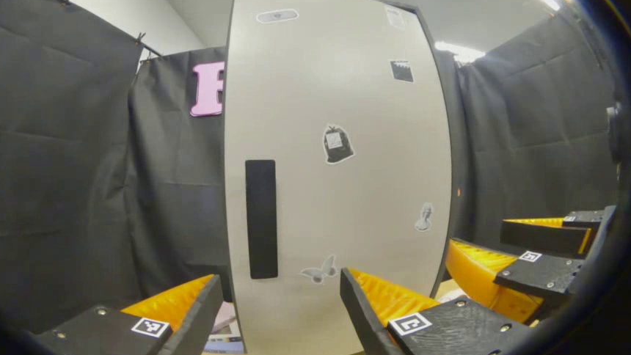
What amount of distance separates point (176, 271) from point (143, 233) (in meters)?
0.215

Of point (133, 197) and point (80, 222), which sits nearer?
point (80, 222)

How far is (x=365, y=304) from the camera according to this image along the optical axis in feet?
0.336

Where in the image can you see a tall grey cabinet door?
(342, 178)

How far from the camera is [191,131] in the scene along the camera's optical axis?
0.760 meters

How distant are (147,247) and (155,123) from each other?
1.861 feet

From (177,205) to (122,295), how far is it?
576 mm

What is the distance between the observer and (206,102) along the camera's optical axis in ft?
2.438

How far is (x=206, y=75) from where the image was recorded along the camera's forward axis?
734mm

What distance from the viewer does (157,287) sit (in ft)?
2.322

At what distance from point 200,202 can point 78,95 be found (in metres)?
0.695

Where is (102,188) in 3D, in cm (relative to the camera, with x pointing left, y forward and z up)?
(79.0, 61.5, -7.8)

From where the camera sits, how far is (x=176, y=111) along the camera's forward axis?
0.742 metres

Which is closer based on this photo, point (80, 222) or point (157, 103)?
point (80, 222)

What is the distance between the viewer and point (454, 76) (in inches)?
36.45

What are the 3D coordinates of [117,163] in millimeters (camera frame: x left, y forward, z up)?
(779, 690, 37)

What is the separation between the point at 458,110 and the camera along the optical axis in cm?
91.3
